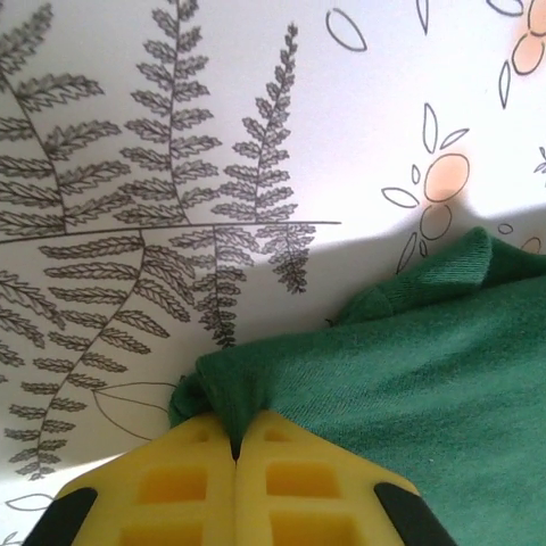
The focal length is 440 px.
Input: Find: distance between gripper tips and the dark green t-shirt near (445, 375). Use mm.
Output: 49 millimetres.
